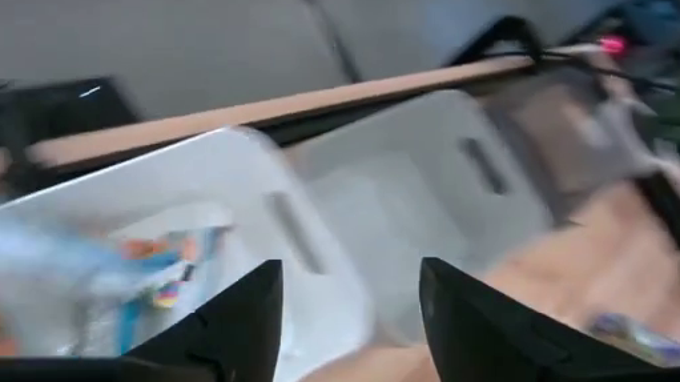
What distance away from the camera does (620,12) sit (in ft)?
7.301

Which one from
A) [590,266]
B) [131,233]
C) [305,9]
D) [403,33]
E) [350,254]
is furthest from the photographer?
[403,33]

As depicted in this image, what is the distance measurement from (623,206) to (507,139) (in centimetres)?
21.7

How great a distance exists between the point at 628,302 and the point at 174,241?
51.8 centimetres

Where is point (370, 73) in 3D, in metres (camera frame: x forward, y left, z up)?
(1.827, -0.124, 0.487)

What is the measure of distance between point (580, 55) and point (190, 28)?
3.969 feet

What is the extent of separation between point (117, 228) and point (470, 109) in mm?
283

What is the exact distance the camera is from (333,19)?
6.093 ft

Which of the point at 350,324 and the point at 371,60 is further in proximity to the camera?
the point at 371,60

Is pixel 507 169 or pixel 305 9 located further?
pixel 305 9

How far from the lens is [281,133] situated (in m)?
0.345

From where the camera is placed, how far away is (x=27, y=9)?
3.906 feet

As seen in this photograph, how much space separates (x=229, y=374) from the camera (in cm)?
5.9

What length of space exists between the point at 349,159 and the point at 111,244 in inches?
7.62

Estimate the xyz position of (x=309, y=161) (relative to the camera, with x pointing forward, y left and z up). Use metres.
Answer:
(0.300, 0.022, 0.020)

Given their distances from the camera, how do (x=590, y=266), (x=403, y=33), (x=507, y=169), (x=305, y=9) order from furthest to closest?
(x=403, y=33)
(x=305, y=9)
(x=590, y=266)
(x=507, y=169)

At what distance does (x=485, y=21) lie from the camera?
2.535 metres

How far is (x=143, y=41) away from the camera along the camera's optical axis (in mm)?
1339

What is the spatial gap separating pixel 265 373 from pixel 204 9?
1.659 m

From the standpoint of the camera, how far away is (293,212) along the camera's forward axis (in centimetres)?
25.2

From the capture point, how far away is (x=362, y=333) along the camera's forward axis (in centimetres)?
22.8

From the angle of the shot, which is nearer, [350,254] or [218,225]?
[218,225]

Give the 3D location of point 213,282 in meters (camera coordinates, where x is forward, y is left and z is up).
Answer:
(0.247, 0.074, -0.054)
